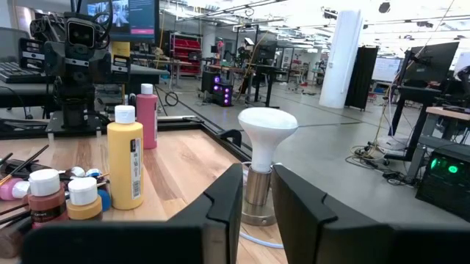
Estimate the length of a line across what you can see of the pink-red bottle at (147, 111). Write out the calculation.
Actual size ≈ 16.4 cm
Endpoints: (147, 83), (147, 148)
Size in the image = 148 − 83 = 65 px
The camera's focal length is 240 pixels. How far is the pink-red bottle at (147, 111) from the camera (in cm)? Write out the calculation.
Distance = focal length × actual size / size in the image = 240 × 16.4 / 65 = 60.6 cm
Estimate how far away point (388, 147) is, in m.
3.173
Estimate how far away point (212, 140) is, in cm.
73.6
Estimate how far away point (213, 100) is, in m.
5.734
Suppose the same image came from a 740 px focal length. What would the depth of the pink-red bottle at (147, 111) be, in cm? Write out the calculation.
Distance = focal length × actual size / size in the image = 740 × 16.4 / 65 = 186.7 cm
